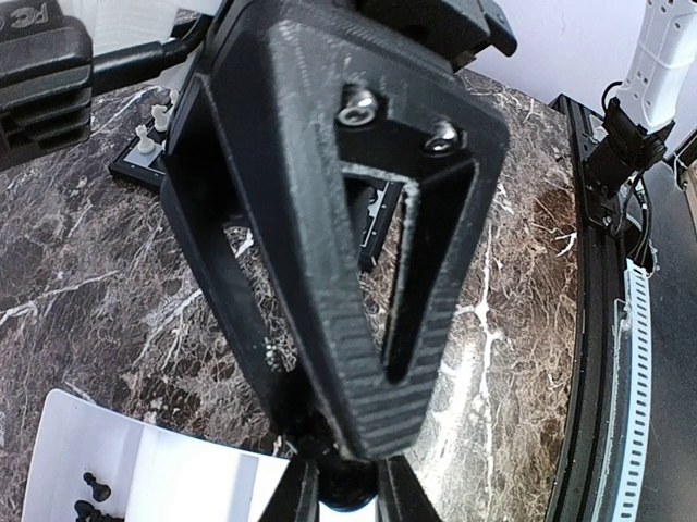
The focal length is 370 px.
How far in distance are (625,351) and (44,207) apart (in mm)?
640

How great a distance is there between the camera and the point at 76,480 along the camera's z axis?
20.0 cm

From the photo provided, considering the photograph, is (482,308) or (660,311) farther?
(660,311)

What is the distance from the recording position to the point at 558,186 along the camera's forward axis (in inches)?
16.53

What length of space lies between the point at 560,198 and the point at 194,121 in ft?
1.490

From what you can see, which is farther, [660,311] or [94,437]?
[660,311]

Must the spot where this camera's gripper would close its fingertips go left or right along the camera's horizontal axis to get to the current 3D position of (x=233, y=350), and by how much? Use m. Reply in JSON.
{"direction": "left", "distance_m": 0.030}

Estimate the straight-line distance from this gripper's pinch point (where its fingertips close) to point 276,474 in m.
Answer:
0.172

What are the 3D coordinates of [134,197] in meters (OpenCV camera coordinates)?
(-0.201, -0.063, 0.326)

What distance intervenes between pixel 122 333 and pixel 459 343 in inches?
11.01

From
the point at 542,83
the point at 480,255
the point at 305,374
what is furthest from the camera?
the point at 542,83

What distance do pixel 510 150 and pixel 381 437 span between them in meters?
0.465

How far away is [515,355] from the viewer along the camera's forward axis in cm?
30.3

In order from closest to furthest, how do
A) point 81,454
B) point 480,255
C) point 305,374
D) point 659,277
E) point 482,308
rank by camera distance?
point 305,374
point 81,454
point 482,308
point 480,255
point 659,277

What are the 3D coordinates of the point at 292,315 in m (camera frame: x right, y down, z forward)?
(-0.008, 0.009, 0.060)

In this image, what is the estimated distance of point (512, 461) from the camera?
25.6cm

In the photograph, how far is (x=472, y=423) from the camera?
270 mm

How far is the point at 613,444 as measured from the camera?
266 mm

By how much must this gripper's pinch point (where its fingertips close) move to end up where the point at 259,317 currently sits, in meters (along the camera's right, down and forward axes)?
(-0.024, -0.039, 0.005)

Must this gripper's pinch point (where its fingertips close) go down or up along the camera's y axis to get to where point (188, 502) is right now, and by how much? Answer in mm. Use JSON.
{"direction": "down", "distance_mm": 116}

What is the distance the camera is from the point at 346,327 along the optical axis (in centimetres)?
6.0

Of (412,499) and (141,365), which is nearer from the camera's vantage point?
(412,499)

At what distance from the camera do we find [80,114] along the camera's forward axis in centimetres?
7.2

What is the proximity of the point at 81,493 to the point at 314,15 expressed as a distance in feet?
1.047

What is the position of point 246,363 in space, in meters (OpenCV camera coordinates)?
(-0.024, 0.026, 0.091)

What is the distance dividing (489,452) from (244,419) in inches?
7.66

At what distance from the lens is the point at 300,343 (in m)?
0.062
